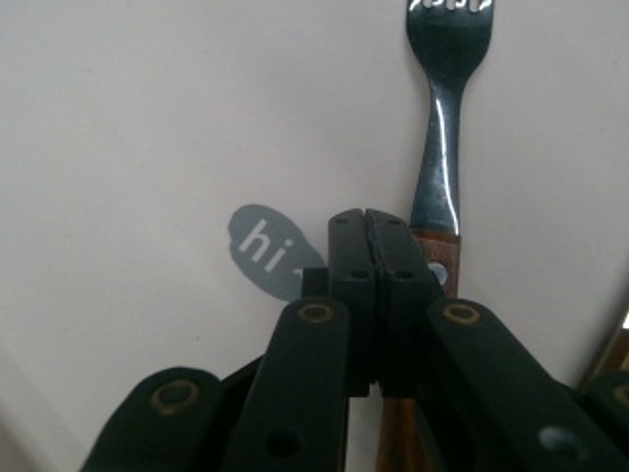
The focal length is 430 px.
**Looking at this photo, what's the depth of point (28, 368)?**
The distance from the camera to point (28, 368) is 0.113 metres.

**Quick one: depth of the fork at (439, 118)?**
From the look of it, the fork at (439, 118) is 0.113 metres from the camera.

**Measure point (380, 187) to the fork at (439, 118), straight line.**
The estimated distance from the fork at (439, 118) to point (380, 187) is 0.024 metres.

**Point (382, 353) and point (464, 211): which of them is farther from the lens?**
Ranking point (382, 353) and point (464, 211) by depth, the farther comes out as point (464, 211).

